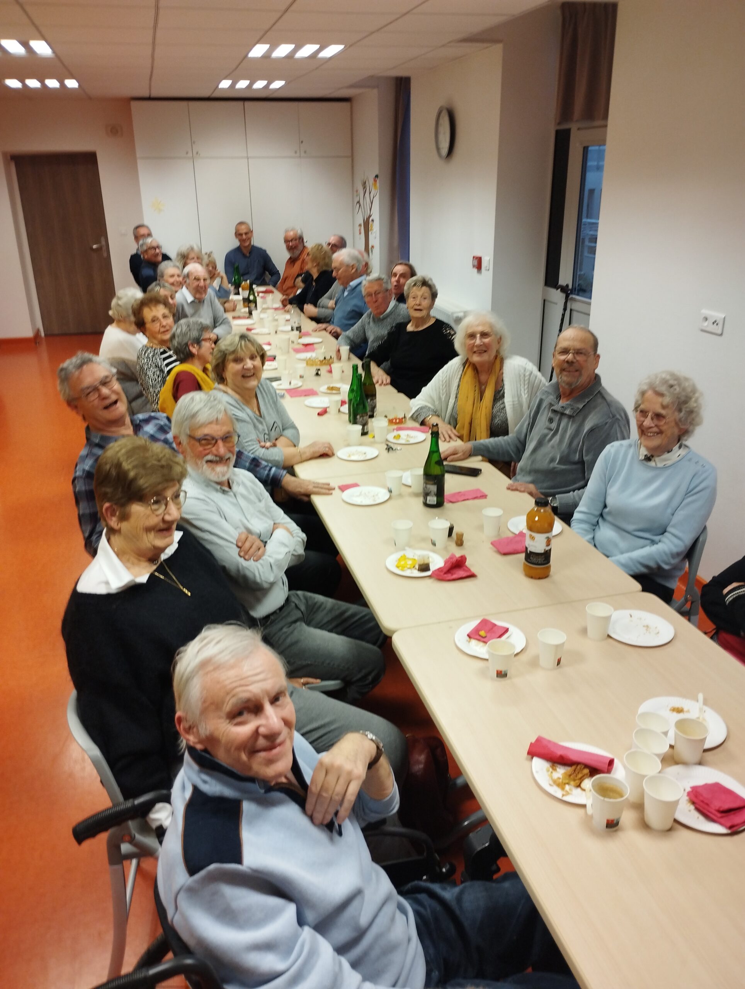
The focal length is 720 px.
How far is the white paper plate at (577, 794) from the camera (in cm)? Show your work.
Edge pixels: (531, 772), (625, 772)
True size ≈ 18.6 cm
Apparent size = 625 − 531 = 94 px
Depth = focal length × true size ÷ apparent size = 720 × 18.6 ÷ 94 = 142.5 cm
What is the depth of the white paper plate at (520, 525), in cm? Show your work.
Edge pixels: (507, 524), (562, 526)
True size ≈ 19.6 cm
Apparent size = √((562 − 507)² + (526 − 524)²) = 55 px
Depth = focal length × true size ÷ apparent size = 720 × 19.6 ÷ 55 = 256.6 cm
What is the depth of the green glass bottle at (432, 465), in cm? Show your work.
Edge pixels: (435, 423), (433, 507)
True size ≈ 31.5 cm
Apparent size = √((435 − 433)² + (507 − 423)²) = 84 px
Depth = focal length × true size ÷ apparent size = 720 × 31.5 ÷ 84 = 270.0 cm
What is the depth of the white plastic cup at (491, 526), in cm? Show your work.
Edge pixels: (491, 507), (494, 539)
True size ≈ 11.2 cm
Apparent size = √((494 − 491)² + (539 − 507)²) = 32 px
Depth = focal length × true size ÷ apparent size = 720 × 11.2 ÷ 32 = 252.0 cm
